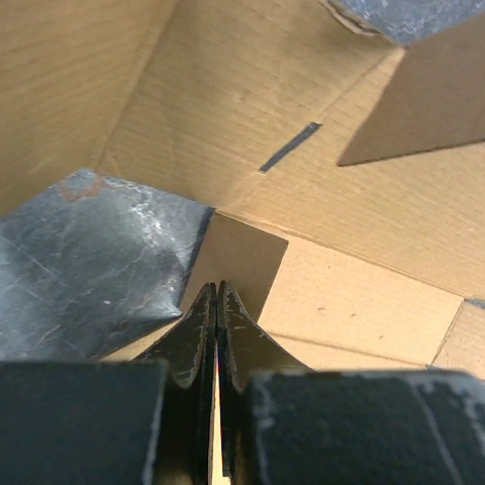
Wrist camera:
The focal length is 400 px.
### Robot self-check: advance 50 mm in gripper direction; still short of the box near column 230, row 105?
No.

### sideways move needed to align with the box near column 230, row 105 in mm? A rough figure will do.
5 to the right

